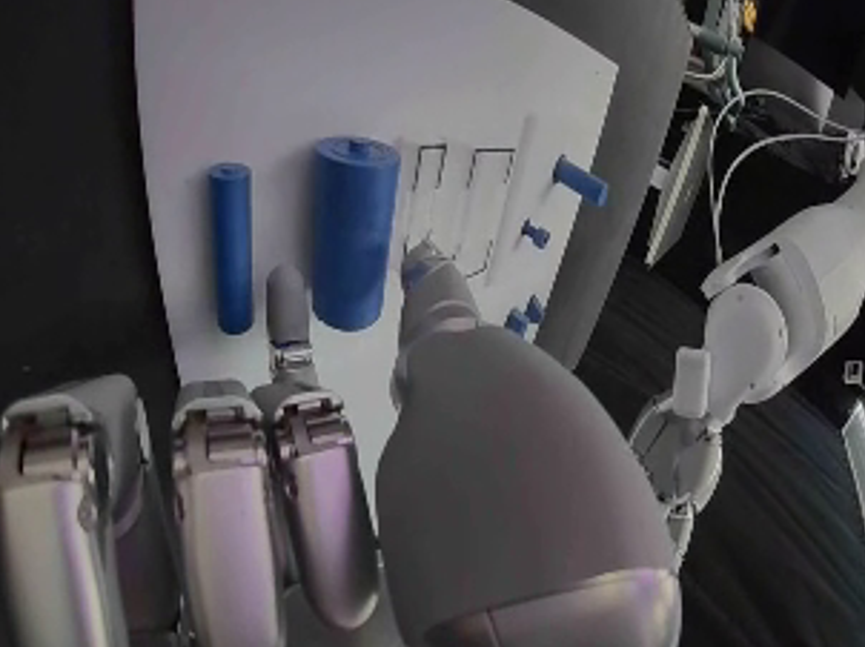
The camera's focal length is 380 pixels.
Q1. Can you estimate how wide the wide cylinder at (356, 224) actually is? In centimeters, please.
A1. 3.0 cm

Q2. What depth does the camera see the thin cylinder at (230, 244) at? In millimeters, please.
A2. 121 mm

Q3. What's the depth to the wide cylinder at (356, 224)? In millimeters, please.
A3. 139 mm

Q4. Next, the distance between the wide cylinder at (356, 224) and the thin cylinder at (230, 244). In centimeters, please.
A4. 4.6 cm

